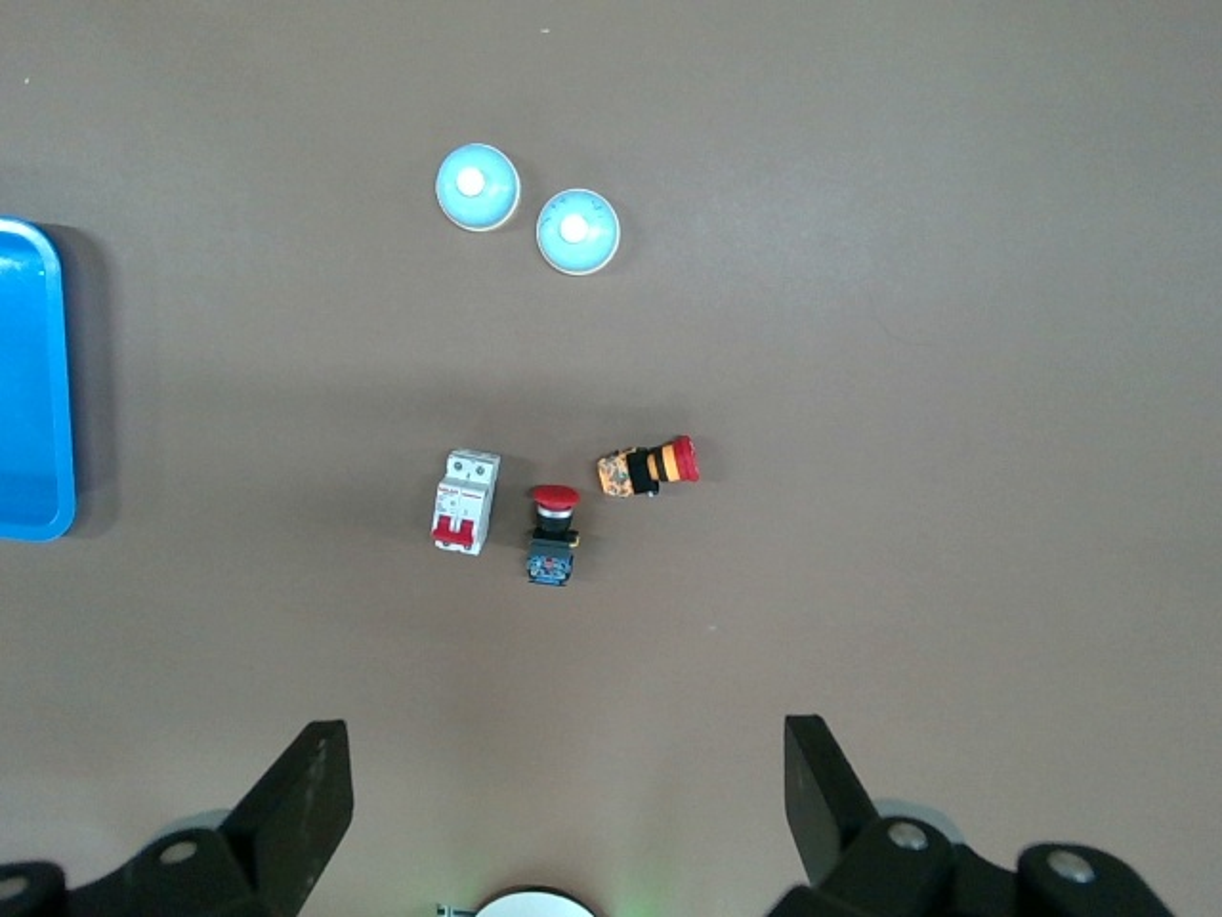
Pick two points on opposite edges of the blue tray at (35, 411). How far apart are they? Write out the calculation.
Real size ≈ 25.4 cm
Edges: (38, 230), (38, 539)
Apparent size = 539 − 230 = 309 px
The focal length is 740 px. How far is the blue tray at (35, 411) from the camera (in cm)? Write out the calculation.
Distance from the camera = focal length × real size / apparent size = 740 × 25.4 / 309 = 60.8 cm
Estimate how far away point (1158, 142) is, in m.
0.546
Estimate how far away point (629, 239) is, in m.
0.578
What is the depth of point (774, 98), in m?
0.552
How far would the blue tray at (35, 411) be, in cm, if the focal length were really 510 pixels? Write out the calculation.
Distance from the camera = focal length × real size / apparent size = 510 × 25.4 / 309 = 41.9 cm
